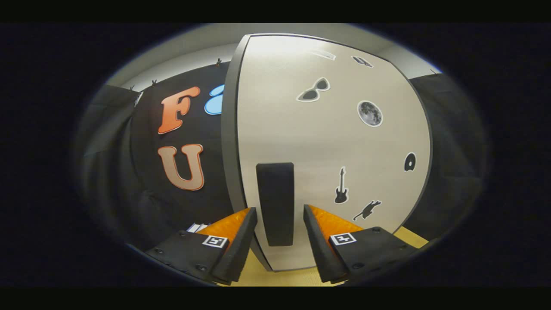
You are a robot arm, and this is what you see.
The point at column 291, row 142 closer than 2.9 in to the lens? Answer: nope
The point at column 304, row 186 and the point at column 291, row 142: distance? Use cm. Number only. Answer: 6.0
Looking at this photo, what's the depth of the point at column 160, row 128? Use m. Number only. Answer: 0.701
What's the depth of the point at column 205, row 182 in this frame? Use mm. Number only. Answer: 730
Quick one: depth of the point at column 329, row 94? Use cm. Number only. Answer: 14.3
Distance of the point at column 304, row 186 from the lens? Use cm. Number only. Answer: 15.8
